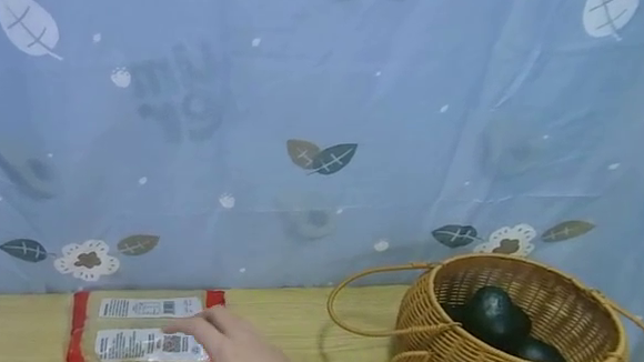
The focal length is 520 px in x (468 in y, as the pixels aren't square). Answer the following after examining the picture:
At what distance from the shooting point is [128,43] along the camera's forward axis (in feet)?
1.757

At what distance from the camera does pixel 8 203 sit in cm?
60.5

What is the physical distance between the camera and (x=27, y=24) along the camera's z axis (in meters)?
0.492

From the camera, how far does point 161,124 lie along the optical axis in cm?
60.0

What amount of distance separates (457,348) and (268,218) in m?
0.286

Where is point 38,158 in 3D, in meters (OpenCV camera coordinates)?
(-0.344, -0.034, 0.582)

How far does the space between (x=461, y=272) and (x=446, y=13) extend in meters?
0.376

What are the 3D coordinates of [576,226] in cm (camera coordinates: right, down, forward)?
(35.5, 7.6, 85.8)

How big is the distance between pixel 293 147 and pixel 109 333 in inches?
13.84

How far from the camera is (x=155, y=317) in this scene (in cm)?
64.4

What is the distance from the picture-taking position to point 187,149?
0.628 metres

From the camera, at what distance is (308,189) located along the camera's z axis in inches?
27.53

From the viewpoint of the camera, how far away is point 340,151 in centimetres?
67.5

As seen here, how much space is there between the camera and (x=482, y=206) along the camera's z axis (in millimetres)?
791

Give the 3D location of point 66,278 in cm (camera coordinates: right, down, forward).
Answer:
(-37.6, 16.0, 70.6)
